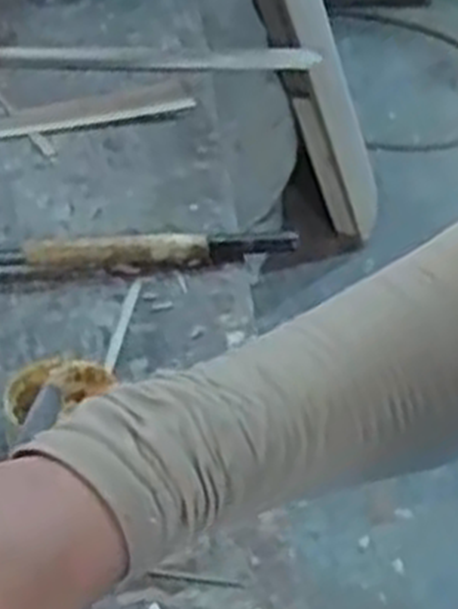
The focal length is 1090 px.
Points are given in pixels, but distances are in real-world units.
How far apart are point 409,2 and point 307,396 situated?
2409 mm

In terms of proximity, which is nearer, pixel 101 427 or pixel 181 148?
pixel 101 427

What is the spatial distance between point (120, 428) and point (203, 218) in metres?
0.386

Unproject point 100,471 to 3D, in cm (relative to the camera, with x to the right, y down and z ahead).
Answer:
(-3.7, 4.8, 31.0)

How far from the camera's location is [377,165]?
2.164 metres

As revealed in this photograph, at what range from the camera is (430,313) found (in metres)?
0.384

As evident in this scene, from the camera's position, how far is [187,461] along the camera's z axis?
0.321m

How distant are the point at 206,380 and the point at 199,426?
0.027m

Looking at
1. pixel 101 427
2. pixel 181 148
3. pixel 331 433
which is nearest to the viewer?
pixel 101 427

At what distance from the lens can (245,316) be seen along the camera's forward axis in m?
0.652

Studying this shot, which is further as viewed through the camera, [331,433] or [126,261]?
[126,261]

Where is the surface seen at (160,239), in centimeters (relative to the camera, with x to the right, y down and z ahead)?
(-4.2, -4.0, 67.0)

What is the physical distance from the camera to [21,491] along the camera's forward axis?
291 mm

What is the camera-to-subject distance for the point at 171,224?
0.695 metres

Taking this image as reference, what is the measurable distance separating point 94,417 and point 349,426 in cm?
8.8

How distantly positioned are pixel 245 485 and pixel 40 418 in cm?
20.1

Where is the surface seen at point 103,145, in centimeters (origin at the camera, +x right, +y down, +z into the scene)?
(-8.7, -10.8, 74.9)

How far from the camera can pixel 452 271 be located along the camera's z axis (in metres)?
0.400

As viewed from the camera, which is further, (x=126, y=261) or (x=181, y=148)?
(x=181, y=148)

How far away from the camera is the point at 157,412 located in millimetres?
331

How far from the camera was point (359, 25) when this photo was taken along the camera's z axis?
2.372 metres

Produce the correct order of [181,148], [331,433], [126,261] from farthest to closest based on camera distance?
1. [181,148]
2. [126,261]
3. [331,433]

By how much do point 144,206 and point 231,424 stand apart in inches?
15.42
